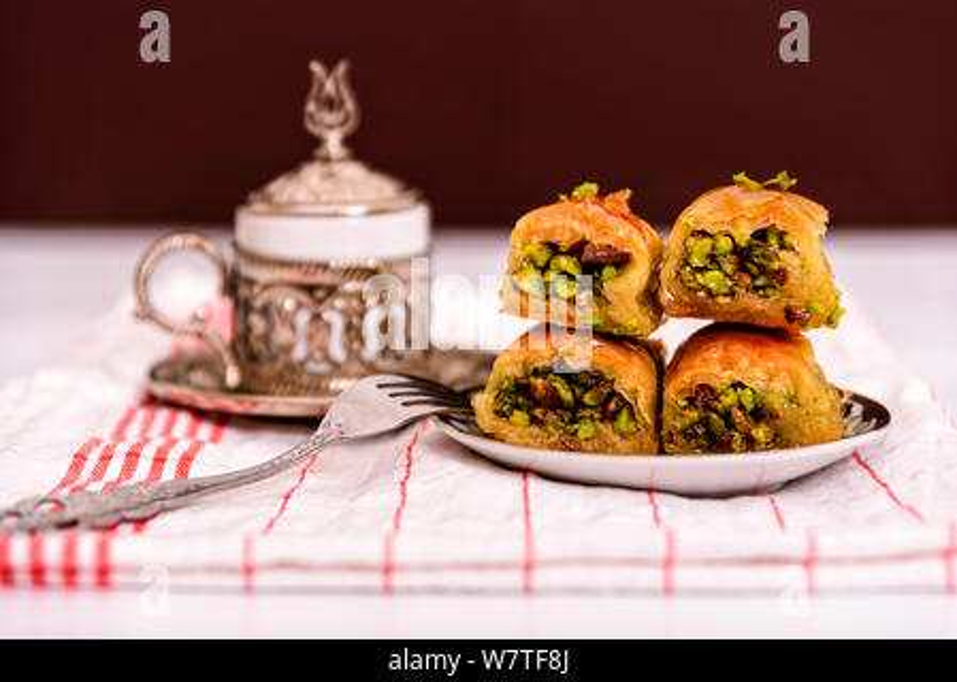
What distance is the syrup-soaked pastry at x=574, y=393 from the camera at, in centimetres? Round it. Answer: 50cm
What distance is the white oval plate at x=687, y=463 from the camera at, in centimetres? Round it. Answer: 48cm
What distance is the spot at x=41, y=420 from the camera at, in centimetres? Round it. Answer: 56cm
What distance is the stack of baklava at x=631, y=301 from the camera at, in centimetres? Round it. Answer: 51cm
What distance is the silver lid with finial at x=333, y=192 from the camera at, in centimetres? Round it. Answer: 60cm
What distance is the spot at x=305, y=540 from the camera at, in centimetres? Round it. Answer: 45cm
